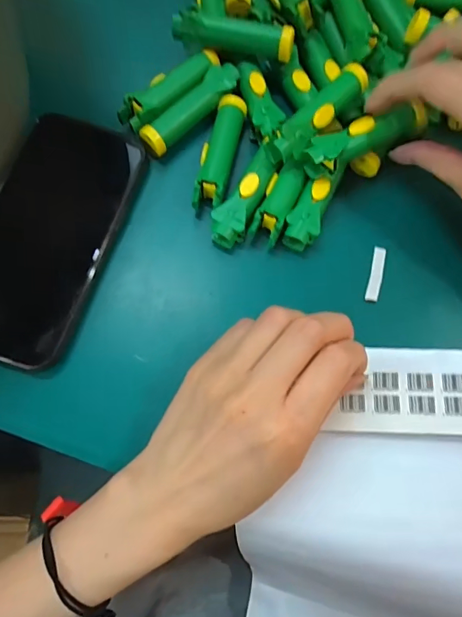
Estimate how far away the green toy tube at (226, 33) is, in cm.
29.4
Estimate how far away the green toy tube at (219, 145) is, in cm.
29.2
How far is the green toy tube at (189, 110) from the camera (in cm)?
30.0
